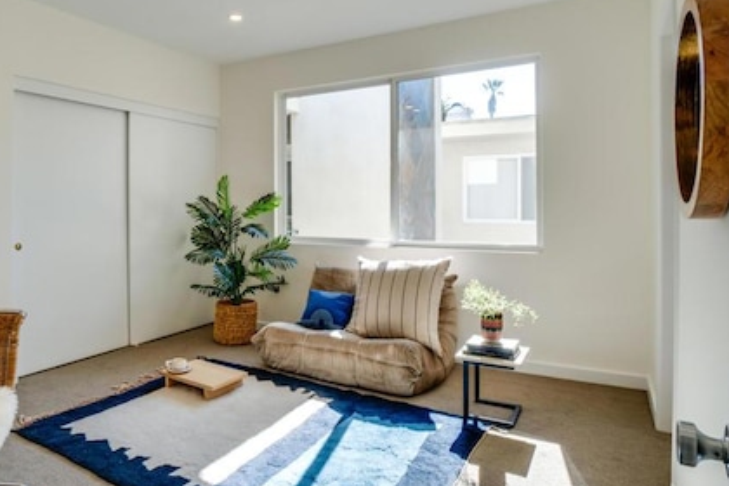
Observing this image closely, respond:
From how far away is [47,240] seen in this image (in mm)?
3611

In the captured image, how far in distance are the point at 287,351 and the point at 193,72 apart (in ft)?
9.63

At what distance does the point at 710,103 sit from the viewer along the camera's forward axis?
1.33m

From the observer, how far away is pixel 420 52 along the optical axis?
426cm

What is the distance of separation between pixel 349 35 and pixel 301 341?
8.68 feet

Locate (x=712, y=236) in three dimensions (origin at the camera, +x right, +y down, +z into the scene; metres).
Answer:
(1.00, -0.02, 1.63)

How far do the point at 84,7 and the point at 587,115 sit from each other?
12.4 ft

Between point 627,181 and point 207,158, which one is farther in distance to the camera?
point 207,158

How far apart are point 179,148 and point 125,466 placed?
125 inches

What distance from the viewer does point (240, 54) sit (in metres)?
4.78

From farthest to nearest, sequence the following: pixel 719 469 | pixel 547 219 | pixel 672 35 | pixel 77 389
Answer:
1. pixel 547 219
2. pixel 77 389
3. pixel 672 35
4. pixel 719 469

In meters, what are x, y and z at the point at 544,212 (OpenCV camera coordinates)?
(1.29, -0.24, 3.95)

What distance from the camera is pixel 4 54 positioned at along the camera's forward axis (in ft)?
10.3

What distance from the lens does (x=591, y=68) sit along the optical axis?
12.3ft

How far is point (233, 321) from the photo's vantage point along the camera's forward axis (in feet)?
14.7

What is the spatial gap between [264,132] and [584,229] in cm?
294

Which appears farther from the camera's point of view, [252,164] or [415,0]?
[252,164]

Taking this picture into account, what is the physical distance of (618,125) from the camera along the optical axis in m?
3.70

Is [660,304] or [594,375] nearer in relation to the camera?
[660,304]

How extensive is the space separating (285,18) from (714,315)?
11.2ft

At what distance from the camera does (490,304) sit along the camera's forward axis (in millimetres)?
3145

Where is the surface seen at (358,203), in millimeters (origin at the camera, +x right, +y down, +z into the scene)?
(-80, -369, 4711)

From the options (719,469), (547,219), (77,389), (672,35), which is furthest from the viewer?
(547,219)
